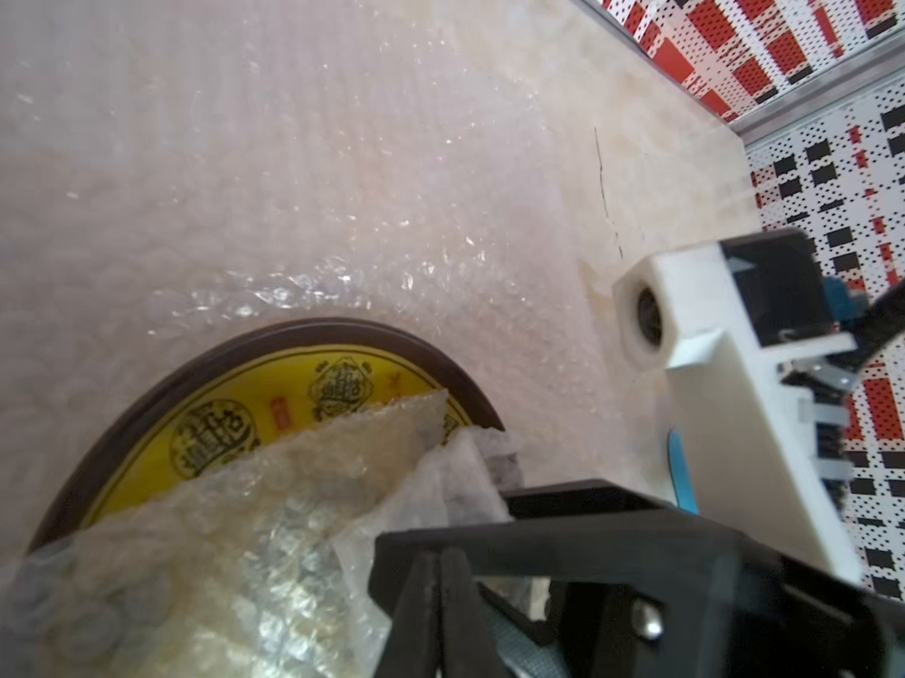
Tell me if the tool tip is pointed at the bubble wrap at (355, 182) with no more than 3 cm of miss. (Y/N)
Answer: N
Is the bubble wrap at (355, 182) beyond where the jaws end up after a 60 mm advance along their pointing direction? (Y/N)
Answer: Y
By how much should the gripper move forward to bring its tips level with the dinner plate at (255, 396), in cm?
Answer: 4.0 cm
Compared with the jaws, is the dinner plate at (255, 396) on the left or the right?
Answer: left
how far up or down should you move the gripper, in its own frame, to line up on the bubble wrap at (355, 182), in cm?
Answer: 7.2 cm up
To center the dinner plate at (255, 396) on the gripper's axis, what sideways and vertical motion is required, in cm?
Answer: 5.4 cm left; 2.1 cm up
